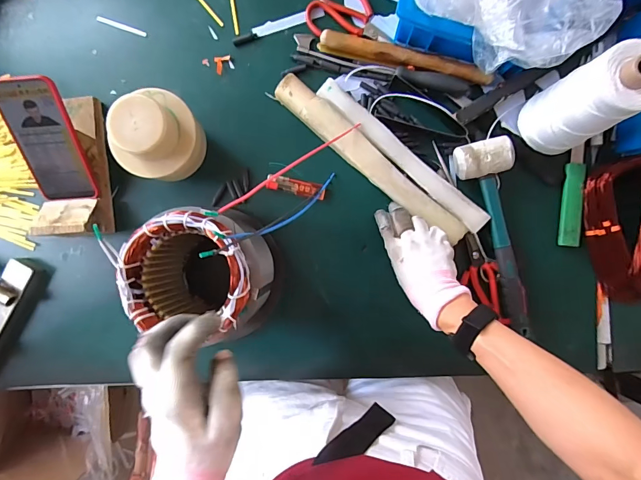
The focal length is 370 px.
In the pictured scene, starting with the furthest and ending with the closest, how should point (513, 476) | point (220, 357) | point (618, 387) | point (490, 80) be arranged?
point (513, 476) > point (618, 387) > point (490, 80) > point (220, 357)

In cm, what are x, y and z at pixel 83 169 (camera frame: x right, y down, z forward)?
(-32.7, -9.7, 50.9)

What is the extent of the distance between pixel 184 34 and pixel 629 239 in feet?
2.26

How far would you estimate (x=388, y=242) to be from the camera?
48.7cm

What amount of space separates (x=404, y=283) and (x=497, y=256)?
0.510 feet

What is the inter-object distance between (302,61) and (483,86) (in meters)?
0.26

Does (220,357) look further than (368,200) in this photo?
No

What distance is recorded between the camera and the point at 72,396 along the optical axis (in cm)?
105.2

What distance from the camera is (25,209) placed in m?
0.56

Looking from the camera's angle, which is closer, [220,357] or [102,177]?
[220,357]

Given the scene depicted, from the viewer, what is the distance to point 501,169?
0.50 metres

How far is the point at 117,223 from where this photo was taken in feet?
1.86

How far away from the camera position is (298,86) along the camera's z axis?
1.736 feet

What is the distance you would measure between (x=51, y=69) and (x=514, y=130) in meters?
0.68

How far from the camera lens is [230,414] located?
0.877 feet

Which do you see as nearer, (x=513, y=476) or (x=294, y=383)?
(x=294, y=383)

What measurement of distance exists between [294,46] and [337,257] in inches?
12.43

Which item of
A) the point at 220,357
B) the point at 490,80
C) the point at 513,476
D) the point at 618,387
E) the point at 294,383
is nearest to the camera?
the point at 220,357

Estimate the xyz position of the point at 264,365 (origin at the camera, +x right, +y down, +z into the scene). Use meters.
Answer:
(-0.086, 0.193, 0.566)

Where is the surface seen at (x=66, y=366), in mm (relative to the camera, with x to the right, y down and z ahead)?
(-418, 208, 599)

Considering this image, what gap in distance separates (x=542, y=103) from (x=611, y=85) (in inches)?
4.26

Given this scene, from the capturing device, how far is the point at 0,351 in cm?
54.7

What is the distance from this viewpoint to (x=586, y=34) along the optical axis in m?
0.41
